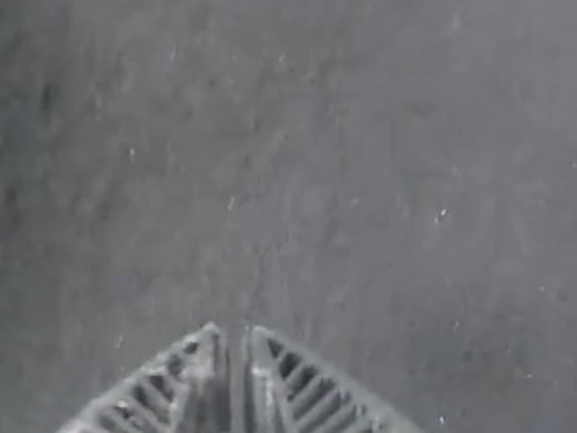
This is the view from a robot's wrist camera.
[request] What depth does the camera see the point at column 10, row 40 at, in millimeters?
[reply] about 222mm
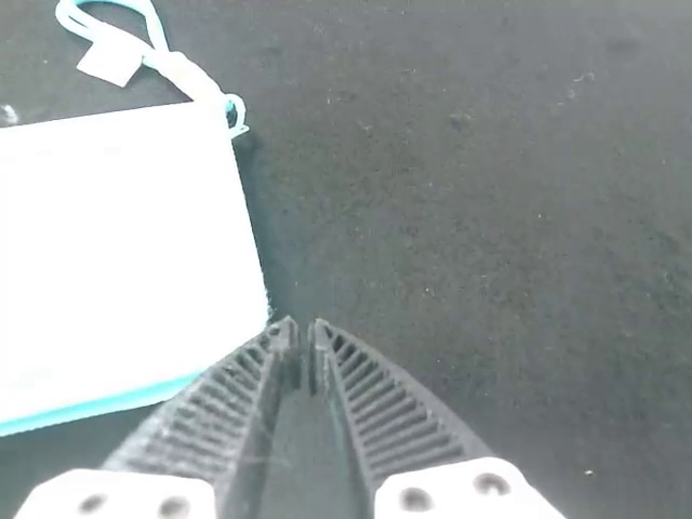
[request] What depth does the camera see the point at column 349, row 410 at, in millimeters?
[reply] about 99mm
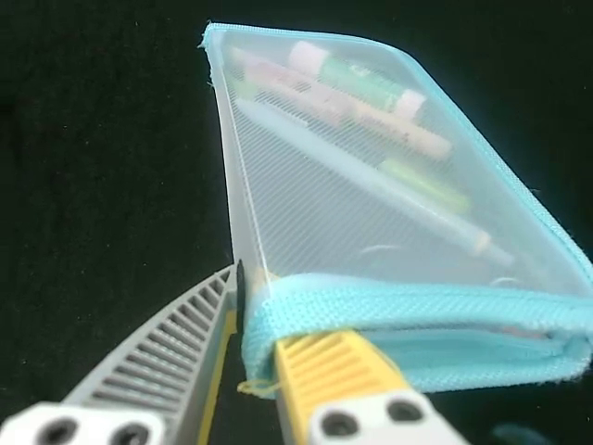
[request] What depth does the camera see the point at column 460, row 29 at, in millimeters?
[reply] about 290mm
